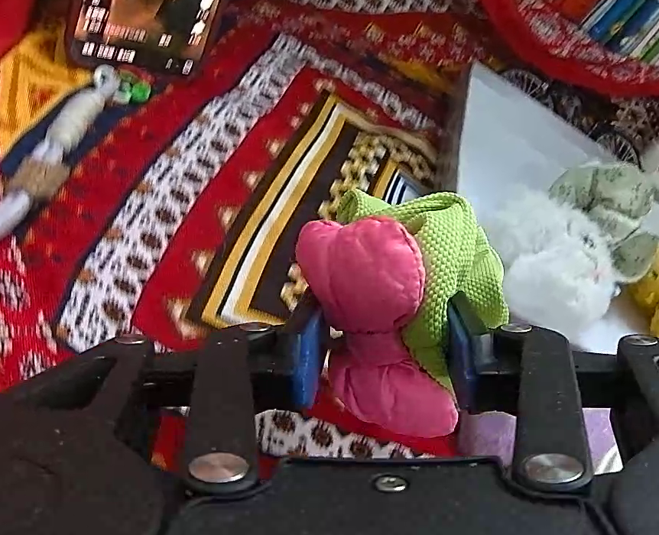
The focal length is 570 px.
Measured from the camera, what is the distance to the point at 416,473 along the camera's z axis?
0.066 metres

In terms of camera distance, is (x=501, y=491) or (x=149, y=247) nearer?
(x=501, y=491)

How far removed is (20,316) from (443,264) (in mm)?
142

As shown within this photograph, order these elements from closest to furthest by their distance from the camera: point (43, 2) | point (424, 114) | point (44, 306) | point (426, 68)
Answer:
point (44, 306) < point (43, 2) < point (424, 114) < point (426, 68)

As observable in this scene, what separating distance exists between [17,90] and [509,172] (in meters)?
0.313

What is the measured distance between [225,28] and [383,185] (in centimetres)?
14.2

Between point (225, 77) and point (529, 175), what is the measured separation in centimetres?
22.7

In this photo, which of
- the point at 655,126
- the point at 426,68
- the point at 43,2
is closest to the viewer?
the point at 43,2

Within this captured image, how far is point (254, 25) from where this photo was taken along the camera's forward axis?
0.352 metres

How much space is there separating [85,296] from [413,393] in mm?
125

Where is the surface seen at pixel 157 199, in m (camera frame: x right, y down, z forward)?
(-0.074, -0.027, 0.236)

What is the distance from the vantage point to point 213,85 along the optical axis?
301mm

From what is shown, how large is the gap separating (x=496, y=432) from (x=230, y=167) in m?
0.168

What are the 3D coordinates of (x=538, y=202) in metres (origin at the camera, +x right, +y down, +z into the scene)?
(0.118, -0.035, 0.307)

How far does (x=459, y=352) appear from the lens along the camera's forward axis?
11.6 centimetres

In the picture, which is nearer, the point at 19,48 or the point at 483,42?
the point at 19,48

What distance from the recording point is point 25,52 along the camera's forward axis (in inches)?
8.99

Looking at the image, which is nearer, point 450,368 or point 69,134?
point 450,368

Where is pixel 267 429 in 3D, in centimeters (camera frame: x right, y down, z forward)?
(-2.3, 6.0, 20.3)

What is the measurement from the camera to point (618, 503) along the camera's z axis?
0.055 metres

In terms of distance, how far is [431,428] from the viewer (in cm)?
14.1

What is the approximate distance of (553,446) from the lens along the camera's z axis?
0.068m

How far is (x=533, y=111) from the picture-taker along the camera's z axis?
404 mm
